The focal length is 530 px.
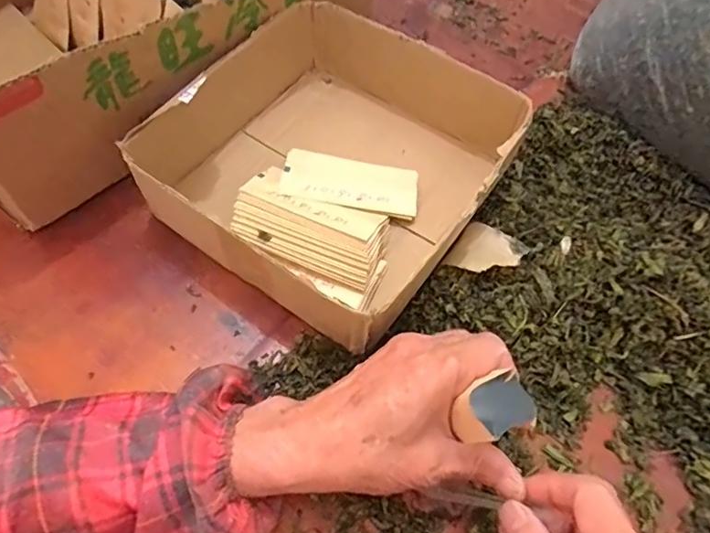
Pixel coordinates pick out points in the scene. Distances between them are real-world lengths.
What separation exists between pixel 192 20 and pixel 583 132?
0.336m

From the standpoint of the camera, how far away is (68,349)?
37.5 cm

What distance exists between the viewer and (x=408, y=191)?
1.407 feet

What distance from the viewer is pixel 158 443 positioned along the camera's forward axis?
0.286 m

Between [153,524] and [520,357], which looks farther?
[520,357]

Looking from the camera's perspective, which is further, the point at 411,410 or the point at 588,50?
the point at 588,50

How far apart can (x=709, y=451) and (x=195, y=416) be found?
0.329m

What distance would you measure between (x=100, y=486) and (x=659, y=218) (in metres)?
0.438

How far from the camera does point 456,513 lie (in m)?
0.341

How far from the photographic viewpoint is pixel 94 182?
41.3 cm

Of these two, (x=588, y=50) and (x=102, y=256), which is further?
(x=588, y=50)

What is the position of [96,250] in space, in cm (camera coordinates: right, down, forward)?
(-20.6, -1.2, 41.7)

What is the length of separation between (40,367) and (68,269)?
7.9cm

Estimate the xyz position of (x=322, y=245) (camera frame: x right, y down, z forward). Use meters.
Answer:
(-0.024, -0.015, 0.387)

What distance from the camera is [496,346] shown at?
296 millimetres

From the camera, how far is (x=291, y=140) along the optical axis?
465mm

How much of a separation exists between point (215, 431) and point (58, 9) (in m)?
0.402

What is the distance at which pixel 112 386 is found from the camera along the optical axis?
1.202 feet

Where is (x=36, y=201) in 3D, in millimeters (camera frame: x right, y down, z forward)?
(-239, -49, 390)

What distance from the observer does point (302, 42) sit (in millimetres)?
460

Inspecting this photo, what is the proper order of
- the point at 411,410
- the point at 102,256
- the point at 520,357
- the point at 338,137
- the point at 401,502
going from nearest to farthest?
the point at 411,410
the point at 401,502
the point at 520,357
the point at 102,256
the point at 338,137

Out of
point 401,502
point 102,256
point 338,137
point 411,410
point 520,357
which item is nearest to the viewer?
point 411,410

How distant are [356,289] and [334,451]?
0.422ft
